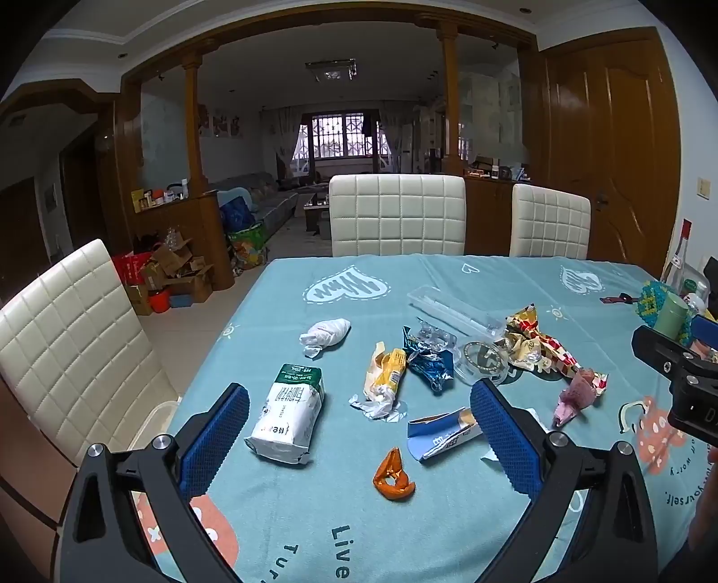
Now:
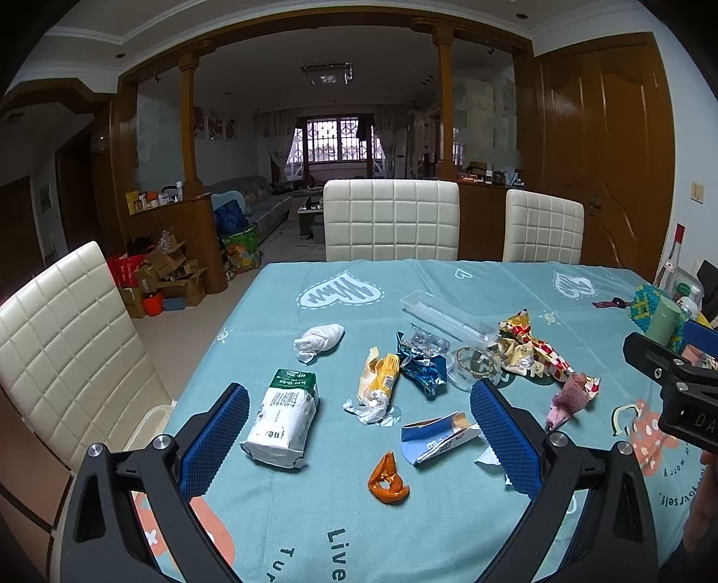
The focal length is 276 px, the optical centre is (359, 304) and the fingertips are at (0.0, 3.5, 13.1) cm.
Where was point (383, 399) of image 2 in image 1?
[390, 395]
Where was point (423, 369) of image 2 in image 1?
[430, 364]
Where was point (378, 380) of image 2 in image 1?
[385, 375]
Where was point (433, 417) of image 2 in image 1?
[440, 412]
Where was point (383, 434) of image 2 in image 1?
[389, 429]
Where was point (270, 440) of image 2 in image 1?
[275, 435]
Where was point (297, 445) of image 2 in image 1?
[302, 440]
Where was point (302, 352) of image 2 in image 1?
[308, 347]
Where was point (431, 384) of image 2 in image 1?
[438, 379]
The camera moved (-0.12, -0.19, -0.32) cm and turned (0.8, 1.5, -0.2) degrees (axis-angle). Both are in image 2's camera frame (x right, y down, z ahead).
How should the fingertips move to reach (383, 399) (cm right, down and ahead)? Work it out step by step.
Match in image 1: (390, 395)
Lens distortion: small
Corrected for the turn = (390, 395) rotated by (-0.8, -1.5, 0.2) degrees = (383, 399)
Shift in x = 383 - 383 = 0 px, too small to triangulate
Depth ≈ 28.5 cm
Right of the camera ≈ 2.6 cm
Down from the camera ≈ 10.3 cm
From the fingertips = (right, down, depth) - fingertips = (2.6, 10.3, 28.5) - (0.0, 3.5, 13.1) = (2.6, 6.8, 15.4) cm
Would the fingertips close on that exact spot? no
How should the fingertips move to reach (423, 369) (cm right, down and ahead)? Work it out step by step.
Match in image 1: (430, 364)
Lens distortion: small
Corrected for the turn = (430, 364) rotated by (-0.8, -1.5, 0.2) degrees = (422, 368)
Shift in x = 422 - 423 = -1 px, too small to triangulate
Depth ≈ 33.0 cm
Right of the camera ≈ 7.9 cm
Down from the camera ≈ 8.1 cm
From the fingertips = (right, down, depth) - fingertips = (7.9, 8.1, 33.0) - (0.0, 3.5, 13.1) = (7.9, 4.6, 19.9) cm
Would the fingertips close on that exact spot? no
